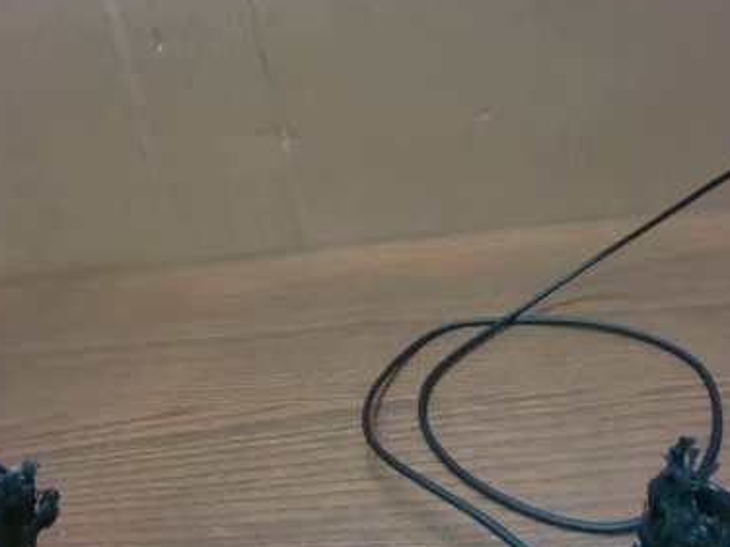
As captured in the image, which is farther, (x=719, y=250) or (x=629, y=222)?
(x=629, y=222)

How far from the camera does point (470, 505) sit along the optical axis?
31.3cm

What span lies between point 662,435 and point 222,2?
1.622 feet

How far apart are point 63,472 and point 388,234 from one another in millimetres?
368

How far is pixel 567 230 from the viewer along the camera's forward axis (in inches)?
23.48

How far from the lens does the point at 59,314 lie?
0.620 m

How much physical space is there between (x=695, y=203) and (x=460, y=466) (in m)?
0.391

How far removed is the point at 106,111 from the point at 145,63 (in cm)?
6.8

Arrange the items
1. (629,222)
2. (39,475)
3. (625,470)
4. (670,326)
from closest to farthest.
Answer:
(625,470)
(39,475)
(670,326)
(629,222)

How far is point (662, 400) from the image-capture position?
0.372m

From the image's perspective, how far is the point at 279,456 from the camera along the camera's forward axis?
15.00 inches

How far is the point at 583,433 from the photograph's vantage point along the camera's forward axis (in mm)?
358

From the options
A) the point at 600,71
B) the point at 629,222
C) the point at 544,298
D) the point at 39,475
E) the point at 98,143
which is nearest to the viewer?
the point at 39,475

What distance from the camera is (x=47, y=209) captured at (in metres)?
0.679

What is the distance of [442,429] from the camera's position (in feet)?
1.245

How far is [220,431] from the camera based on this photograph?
1.349ft

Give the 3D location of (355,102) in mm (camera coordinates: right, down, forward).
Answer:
(-10, -161, 592)

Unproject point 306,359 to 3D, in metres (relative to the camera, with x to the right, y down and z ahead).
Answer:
(-0.044, 0.064, 0.472)

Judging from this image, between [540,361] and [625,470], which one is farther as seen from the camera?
[540,361]

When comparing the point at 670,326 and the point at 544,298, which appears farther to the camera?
the point at 544,298

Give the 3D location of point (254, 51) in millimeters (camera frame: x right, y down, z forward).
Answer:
(-104, -207, 582)

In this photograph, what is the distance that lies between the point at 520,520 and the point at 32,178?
0.603 metres

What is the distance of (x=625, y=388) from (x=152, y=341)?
371 mm
